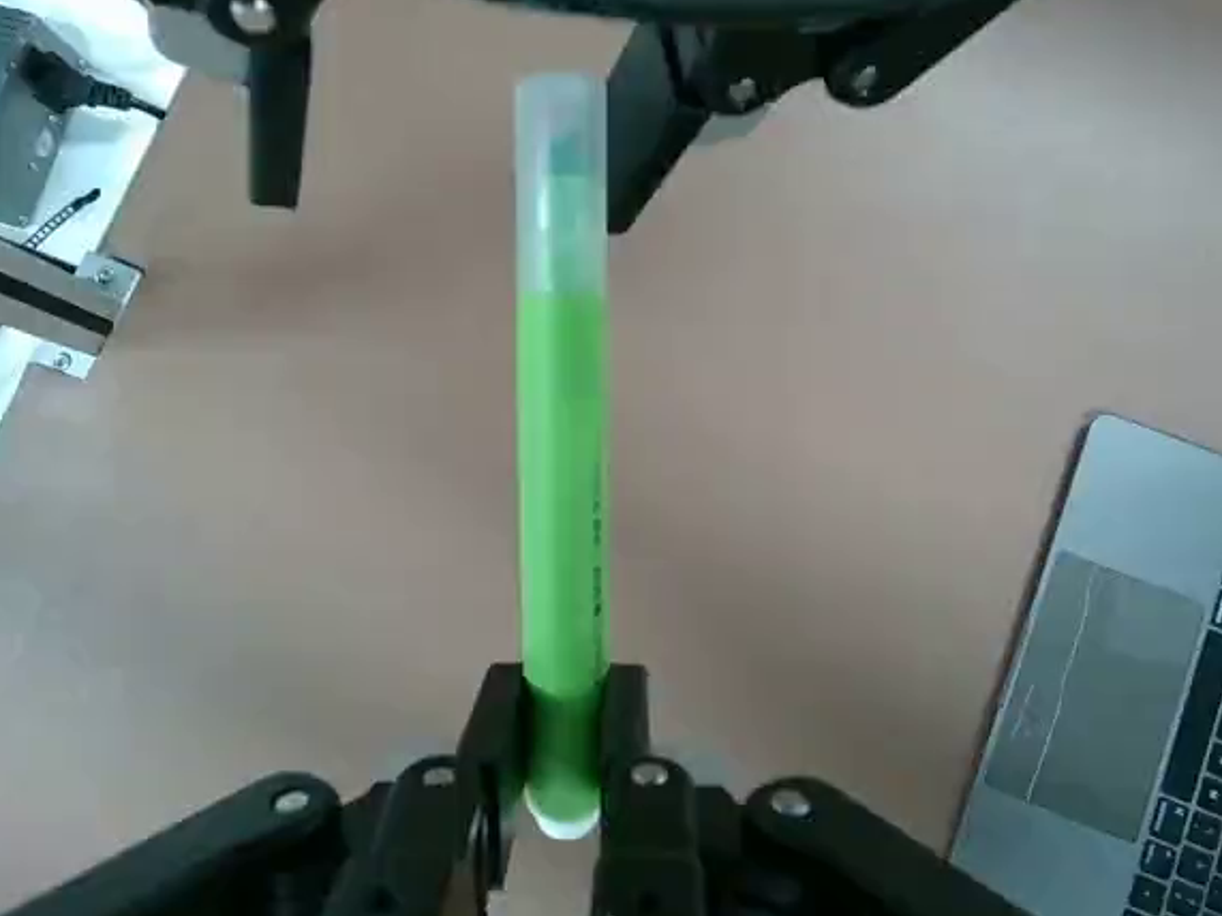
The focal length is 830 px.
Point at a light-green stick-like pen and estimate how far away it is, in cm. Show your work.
Pixel: (561, 450)
Opposite edges: (561, 75), (561, 837)
Apparent size = 837 - 75 = 762 px
Real size: about 12.8 cm
Depth = focal length * real size / apparent size = 830 * 12.8 / 762 = 13.9 cm
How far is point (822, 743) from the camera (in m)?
0.46
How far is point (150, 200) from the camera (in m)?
0.52
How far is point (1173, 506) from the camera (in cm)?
46.7
